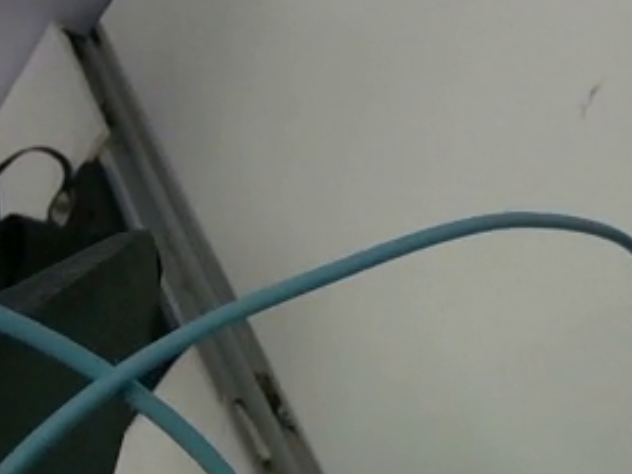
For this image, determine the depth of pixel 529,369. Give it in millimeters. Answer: 316 millimeters.
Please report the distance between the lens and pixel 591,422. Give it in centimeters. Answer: 29.3 centimeters.
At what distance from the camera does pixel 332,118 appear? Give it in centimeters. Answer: 44.1 centimeters.
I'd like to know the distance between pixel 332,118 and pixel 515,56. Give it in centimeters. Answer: 11.2 centimeters.
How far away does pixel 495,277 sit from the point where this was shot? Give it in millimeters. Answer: 338 millimeters.
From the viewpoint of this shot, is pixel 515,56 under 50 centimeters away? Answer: Yes.
